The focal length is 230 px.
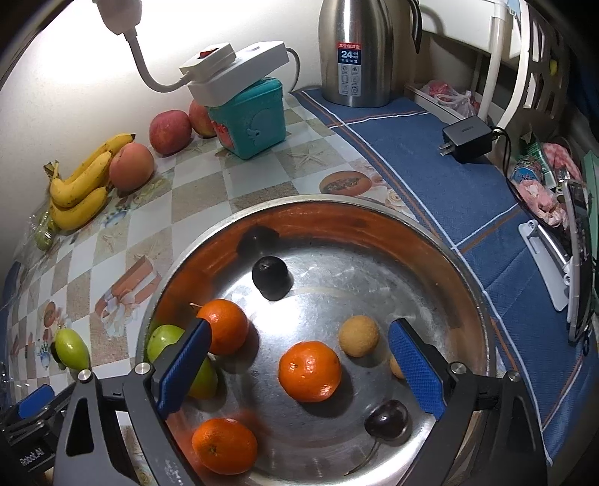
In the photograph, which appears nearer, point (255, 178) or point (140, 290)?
point (140, 290)

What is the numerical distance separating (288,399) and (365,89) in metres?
0.419

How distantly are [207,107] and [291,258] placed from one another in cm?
20.8

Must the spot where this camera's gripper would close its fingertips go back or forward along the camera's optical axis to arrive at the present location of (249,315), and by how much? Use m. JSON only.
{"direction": "forward", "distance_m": 0.034}

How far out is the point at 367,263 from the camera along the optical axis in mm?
171

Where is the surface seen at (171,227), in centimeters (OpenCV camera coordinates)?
(-13.3, -3.2, 21.4)

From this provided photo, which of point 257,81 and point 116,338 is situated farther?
point 257,81

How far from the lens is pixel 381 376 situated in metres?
0.132

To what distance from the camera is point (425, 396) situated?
6.6 cm

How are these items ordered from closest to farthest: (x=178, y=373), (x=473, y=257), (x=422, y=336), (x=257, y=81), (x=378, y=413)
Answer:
(x=178, y=373) → (x=378, y=413) → (x=422, y=336) → (x=473, y=257) → (x=257, y=81)

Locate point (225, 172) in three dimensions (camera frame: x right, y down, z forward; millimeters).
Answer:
(-86, -100, 250)

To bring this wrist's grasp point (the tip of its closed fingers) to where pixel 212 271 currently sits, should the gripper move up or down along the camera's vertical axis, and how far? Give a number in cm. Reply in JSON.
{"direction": "up", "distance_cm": 2.6}

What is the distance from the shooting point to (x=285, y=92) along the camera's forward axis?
367 mm

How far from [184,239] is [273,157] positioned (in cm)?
14.1

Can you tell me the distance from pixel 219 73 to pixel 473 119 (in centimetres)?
31.1

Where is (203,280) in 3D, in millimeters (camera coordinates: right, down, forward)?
(-72, 18, 165)

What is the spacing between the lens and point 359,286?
0.166m

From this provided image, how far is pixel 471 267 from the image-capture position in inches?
6.30

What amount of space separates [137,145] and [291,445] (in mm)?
383

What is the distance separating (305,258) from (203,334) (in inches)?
4.03

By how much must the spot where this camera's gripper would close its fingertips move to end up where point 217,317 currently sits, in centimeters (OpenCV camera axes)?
(-5.0, 0.0, 0.0)

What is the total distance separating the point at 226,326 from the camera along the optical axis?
129 mm

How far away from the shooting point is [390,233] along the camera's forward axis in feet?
0.517

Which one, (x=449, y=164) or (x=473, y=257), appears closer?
(x=473, y=257)

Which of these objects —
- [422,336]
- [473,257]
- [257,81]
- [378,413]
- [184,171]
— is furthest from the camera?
[184,171]

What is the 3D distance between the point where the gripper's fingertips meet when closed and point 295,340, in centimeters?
3.1

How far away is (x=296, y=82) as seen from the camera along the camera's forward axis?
13.52 inches
